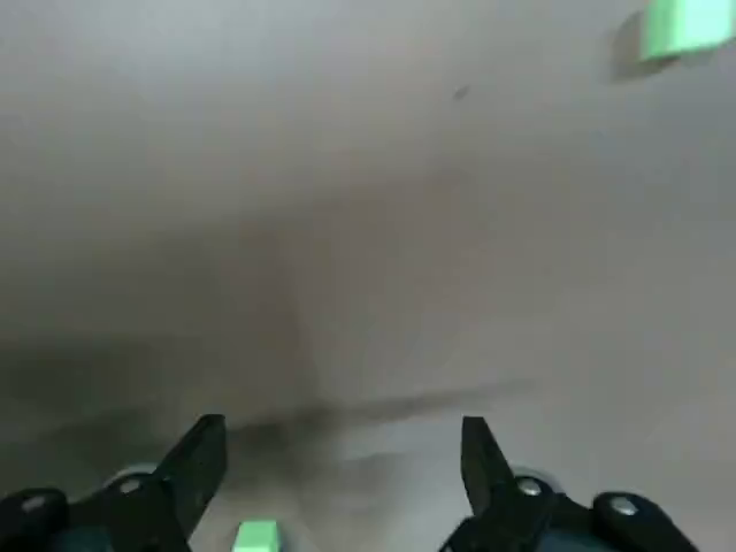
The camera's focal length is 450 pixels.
Prompt: Find the distance between the spot at (205, 89) and the camera. Measure in cm. Roughly is fine. Tell me briefly.
Response: Roughly 19 centimeters from the viewpoint.

Prompt: which one is more distant the spot at (347, 108) or the spot at (475, 401)
Tell me briefly.
Response: The spot at (475, 401), it's more distant.

Prompt: Where along the depth axis is the spot at (395, 209), counting from the camera in cm? Roughly is fine. Tell me briefly.
Response: That's 20 centimeters.

Prompt: please estimate depth for the spot at (69, 484)
Measure in cm. Roughly is fine. Tell me briefly.
Response: 25 centimeters from the camera.

Prompt: Any idea how far the spot at (668, 392) is from the spot at (475, 401) in cm? Roughly is fine. Tell me briefly.
Response: Close to 10 centimeters.

Prompt: How far from the camera would you say the spot at (668, 434) is in cm? Roughly is fine. Tell me briefly.
Response: Close to 24 centimeters.

